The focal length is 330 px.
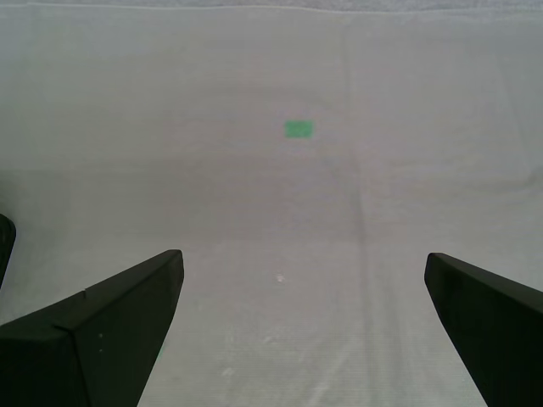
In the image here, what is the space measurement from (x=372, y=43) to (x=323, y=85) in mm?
85

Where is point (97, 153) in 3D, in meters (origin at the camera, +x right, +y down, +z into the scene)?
(-0.177, -0.050, 0.320)

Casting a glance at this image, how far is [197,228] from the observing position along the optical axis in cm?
29.2

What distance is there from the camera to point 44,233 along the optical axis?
0.948 ft

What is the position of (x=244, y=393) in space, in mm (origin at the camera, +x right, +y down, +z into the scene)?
(-24, 142, 243)

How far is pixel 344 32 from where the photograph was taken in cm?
37.9

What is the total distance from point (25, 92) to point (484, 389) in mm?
450

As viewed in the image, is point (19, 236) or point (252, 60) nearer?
point (19, 236)

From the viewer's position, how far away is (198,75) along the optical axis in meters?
0.357

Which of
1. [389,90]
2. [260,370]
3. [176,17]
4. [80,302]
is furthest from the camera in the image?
[176,17]

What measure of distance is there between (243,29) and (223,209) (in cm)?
22.7

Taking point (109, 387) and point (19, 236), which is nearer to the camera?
point (109, 387)

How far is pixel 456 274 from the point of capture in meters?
0.089

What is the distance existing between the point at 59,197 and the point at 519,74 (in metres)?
0.494

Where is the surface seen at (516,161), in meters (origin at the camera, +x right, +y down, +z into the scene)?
(0.236, -0.043, 0.318)

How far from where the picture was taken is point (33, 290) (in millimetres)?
270

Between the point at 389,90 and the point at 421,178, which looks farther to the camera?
the point at 389,90

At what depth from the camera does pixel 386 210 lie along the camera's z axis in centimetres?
30.0

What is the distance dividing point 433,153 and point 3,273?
1.326 ft

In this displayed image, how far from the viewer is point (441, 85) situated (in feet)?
1.153

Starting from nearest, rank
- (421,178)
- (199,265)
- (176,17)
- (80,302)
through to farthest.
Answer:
(80,302) → (199,265) → (421,178) → (176,17)

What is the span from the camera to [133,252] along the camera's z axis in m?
0.283

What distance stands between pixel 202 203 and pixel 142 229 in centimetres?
5.8
